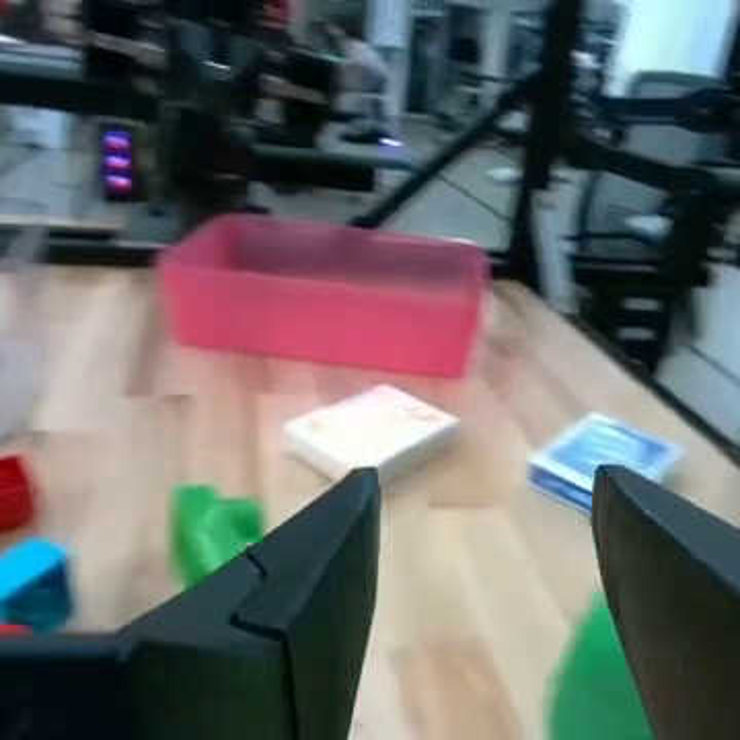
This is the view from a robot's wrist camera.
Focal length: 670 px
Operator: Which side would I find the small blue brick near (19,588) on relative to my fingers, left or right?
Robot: Left
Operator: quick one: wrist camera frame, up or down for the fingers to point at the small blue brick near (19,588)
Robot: Down
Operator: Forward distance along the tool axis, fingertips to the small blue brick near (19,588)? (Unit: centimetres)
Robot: 10.5 centimetres
